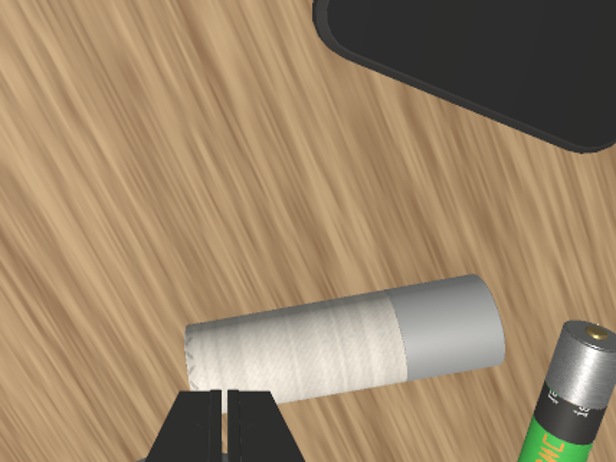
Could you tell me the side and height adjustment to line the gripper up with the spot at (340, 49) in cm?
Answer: right: 2.4, up: 3.9
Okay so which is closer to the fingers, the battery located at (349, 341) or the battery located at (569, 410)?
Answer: battery located at (349, 341)
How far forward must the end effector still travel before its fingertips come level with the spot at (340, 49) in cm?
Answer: 6.3
